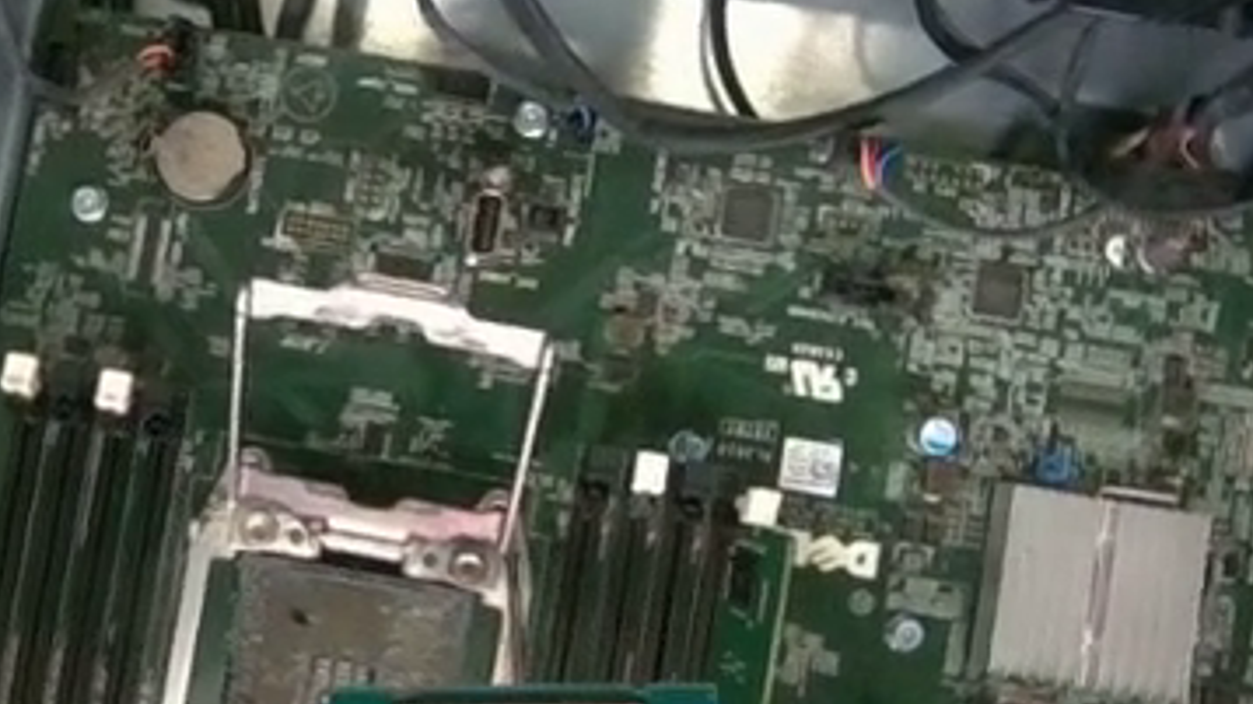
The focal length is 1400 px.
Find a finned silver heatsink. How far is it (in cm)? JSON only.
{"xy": [1090, 604], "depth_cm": 29.6}
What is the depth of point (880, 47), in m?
0.33
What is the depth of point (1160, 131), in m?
0.30
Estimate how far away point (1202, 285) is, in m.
0.31
